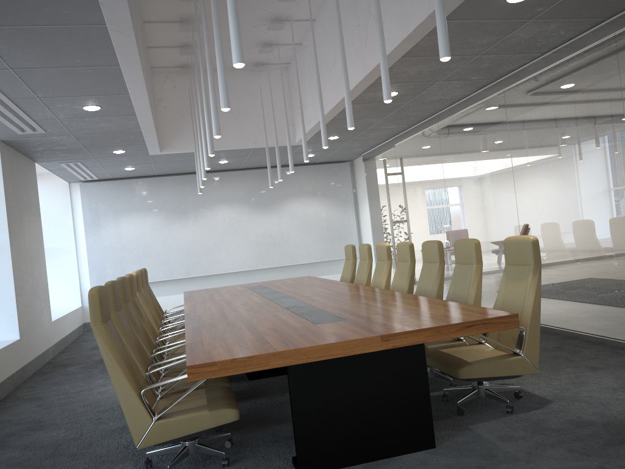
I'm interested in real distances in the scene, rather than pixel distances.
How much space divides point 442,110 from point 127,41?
230 inches

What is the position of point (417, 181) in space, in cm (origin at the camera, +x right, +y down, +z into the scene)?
(205, -104, 1052)

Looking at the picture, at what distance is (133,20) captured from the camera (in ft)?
15.8

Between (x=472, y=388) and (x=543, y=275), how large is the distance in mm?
3077

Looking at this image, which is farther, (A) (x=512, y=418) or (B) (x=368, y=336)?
(A) (x=512, y=418)

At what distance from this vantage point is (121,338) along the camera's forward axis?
4.18m

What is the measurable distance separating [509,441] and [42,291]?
323 inches

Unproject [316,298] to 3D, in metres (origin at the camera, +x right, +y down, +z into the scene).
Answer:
(0.04, 0.73, 6.14)

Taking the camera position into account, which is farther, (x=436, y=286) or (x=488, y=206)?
(x=488, y=206)

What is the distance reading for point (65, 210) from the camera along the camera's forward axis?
41.5 ft

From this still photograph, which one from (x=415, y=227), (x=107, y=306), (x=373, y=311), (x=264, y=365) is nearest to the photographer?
(x=264, y=365)

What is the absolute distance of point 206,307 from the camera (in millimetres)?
6518

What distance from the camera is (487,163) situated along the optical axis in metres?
8.12

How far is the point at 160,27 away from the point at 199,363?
21.0 ft

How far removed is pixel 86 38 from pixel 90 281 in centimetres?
896

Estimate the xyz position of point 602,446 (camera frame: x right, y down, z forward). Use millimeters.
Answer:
(1923, 1405, 3595)

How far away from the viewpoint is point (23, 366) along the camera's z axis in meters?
7.86

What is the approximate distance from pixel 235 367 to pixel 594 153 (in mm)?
4843

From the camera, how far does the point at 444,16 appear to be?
136 inches

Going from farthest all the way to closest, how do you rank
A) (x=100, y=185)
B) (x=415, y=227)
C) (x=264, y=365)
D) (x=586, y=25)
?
(x=100, y=185), (x=415, y=227), (x=586, y=25), (x=264, y=365)

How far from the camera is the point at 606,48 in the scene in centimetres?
573

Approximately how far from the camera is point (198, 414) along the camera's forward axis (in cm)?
380
